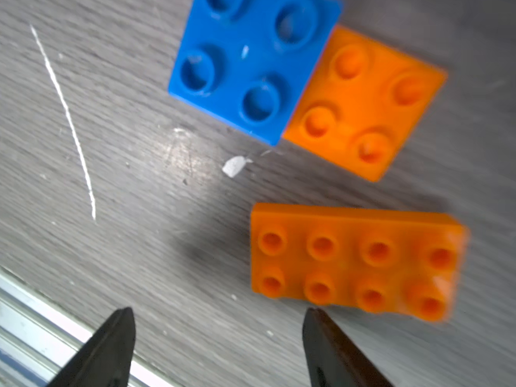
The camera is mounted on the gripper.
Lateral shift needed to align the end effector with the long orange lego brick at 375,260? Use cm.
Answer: That's 4.4 cm right.
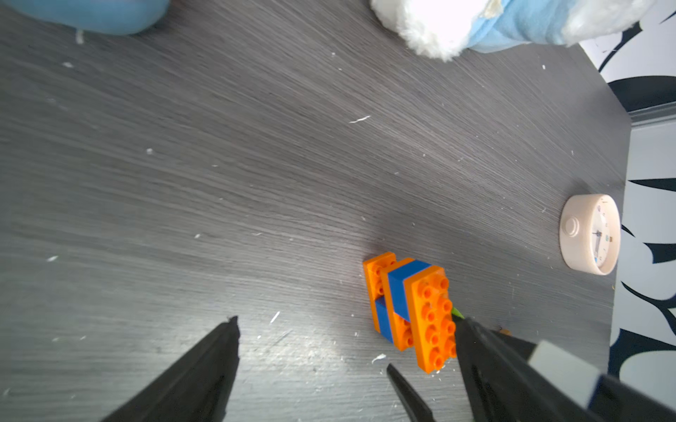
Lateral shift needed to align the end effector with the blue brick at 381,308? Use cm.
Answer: That's 3.4 cm right.
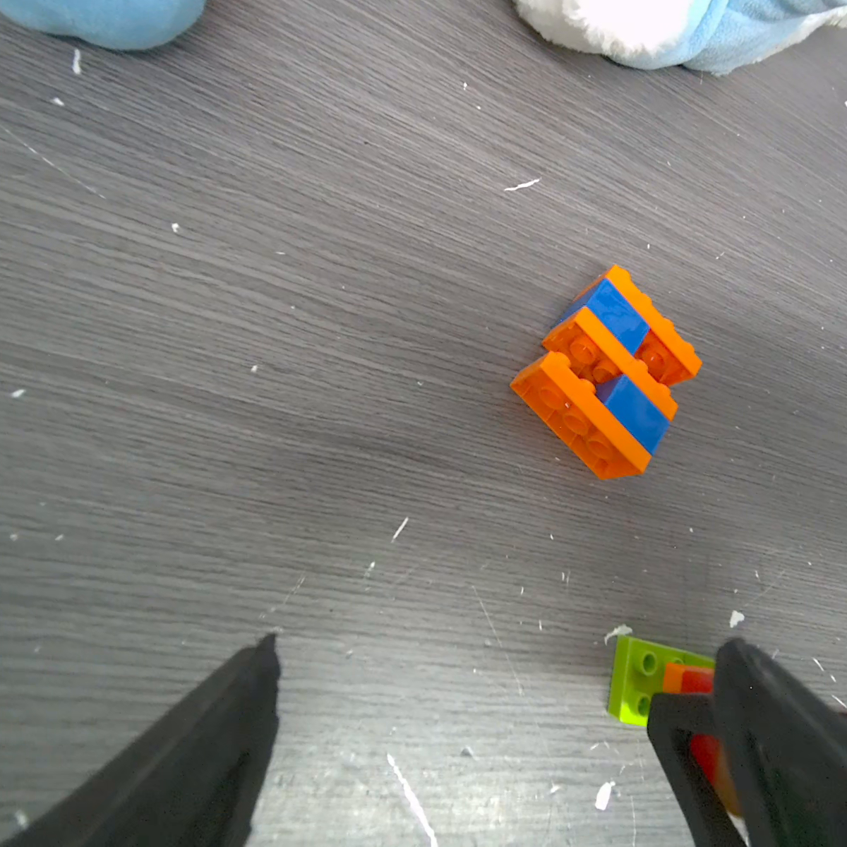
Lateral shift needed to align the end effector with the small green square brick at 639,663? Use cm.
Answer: That's 6.8 cm right.
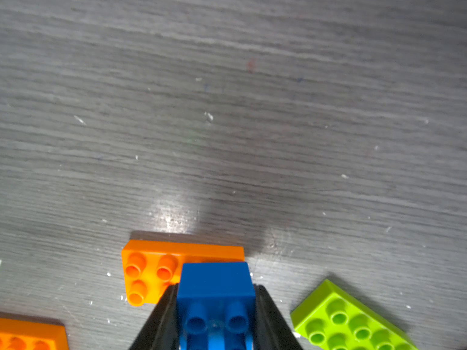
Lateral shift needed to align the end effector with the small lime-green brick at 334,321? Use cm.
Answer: That's 5.7 cm right.
